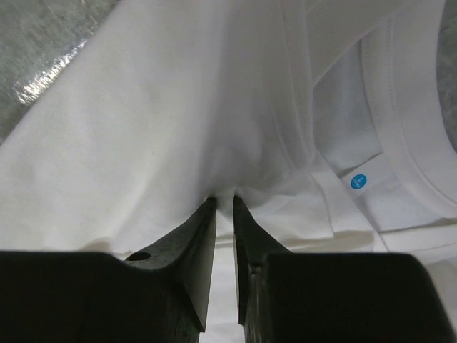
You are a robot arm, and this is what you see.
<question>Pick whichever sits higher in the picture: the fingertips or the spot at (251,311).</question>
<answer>The fingertips.</answer>
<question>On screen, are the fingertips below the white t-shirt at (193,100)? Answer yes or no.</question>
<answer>Yes.</answer>
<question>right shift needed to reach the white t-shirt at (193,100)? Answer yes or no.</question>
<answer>No.</answer>
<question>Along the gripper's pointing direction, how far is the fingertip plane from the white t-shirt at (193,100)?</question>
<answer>1.2 centimeters.</answer>
